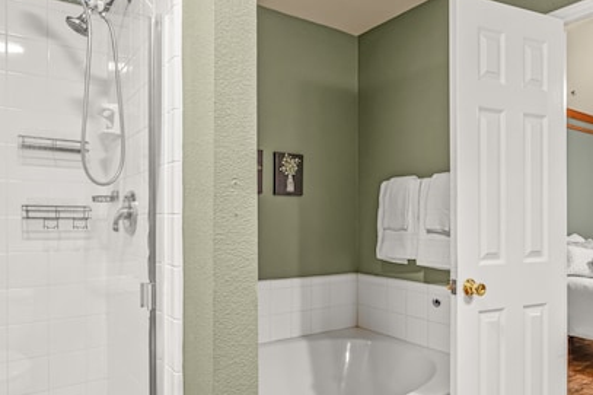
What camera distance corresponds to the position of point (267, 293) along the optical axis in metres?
2.70

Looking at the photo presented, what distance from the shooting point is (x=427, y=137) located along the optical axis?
271 cm

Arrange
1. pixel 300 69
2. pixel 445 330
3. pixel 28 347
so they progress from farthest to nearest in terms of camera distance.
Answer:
pixel 300 69 → pixel 445 330 → pixel 28 347

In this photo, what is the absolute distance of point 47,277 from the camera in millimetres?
1669

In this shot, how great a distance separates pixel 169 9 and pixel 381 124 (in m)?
1.91

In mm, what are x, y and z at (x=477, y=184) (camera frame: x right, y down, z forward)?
(732, -49, 1916)

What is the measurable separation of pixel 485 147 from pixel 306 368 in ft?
5.05

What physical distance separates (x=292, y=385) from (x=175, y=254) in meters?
1.58

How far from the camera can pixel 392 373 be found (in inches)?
99.7

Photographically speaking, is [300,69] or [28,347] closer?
[28,347]

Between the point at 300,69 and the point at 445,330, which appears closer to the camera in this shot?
the point at 445,330

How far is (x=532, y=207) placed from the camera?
2052 millimetres

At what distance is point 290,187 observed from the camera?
2.83 meters

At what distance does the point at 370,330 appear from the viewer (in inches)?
117

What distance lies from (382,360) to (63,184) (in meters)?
1.93

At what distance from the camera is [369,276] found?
3015mm

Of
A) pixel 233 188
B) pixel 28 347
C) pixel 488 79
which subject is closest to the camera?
pixel 233 188

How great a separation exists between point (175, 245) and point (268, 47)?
72.7 inches

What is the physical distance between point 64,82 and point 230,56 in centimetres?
91

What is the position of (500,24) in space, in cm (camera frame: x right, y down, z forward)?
(85, -72, 201)

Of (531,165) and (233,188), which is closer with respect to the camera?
(233,188)

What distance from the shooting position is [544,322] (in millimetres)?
2052

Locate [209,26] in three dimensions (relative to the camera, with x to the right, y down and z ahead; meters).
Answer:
(-0.21, -0.41, 1.13)
